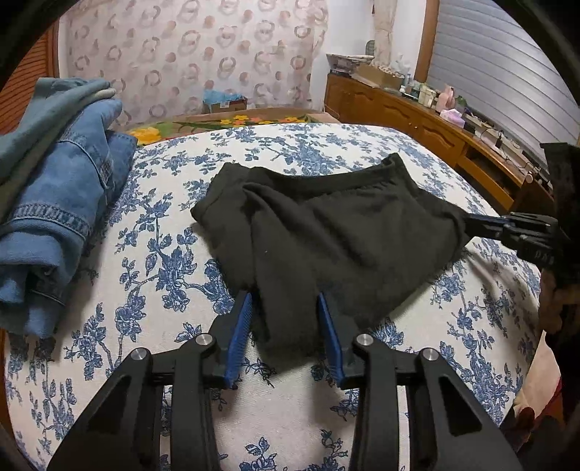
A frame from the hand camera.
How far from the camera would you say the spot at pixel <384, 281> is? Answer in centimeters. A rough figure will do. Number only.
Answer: 13
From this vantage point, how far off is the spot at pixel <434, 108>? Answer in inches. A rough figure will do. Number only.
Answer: 45
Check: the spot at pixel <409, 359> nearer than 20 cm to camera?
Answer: yes
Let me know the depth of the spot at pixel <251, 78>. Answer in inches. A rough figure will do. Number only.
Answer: 60
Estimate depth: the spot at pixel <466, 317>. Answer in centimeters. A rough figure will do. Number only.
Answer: 13
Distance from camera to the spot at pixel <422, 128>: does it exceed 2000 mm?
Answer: no
